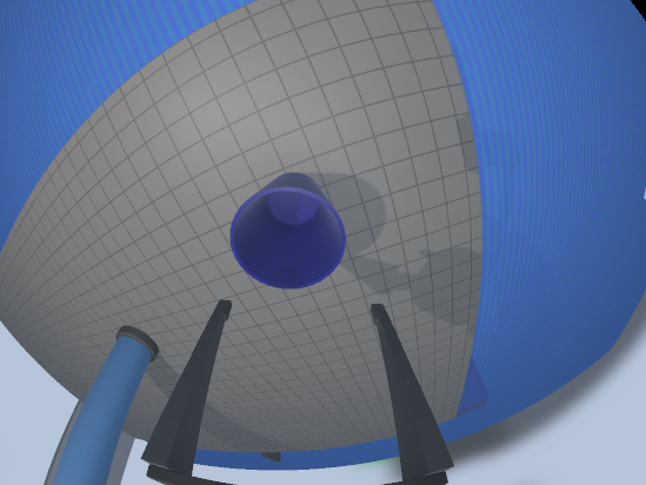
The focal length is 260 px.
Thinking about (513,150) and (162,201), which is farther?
(513,150)

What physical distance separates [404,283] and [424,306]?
6.2 cm

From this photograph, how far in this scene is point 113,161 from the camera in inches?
8.75

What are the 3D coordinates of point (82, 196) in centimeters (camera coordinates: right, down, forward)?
(-31.9, -6.9, 23.5)

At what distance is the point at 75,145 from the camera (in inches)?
7.94

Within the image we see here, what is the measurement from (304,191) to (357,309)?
22.5 cm

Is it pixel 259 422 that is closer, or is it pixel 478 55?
pixel 259 422

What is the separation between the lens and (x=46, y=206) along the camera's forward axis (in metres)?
0.231

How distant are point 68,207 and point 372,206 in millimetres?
418

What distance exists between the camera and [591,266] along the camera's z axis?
123.9 centimetres

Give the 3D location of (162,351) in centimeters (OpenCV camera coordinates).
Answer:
(-29.9, 20.3, 38.8)

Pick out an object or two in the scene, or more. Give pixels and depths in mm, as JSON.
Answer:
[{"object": "cup", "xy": [288, 233], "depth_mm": 260}]

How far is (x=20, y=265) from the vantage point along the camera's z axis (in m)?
0.276

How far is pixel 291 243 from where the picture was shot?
0.248 metres

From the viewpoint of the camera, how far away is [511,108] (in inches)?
30.54

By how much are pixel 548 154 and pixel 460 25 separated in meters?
0.720

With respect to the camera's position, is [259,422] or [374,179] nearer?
[374,179]

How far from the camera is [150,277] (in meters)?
0.304
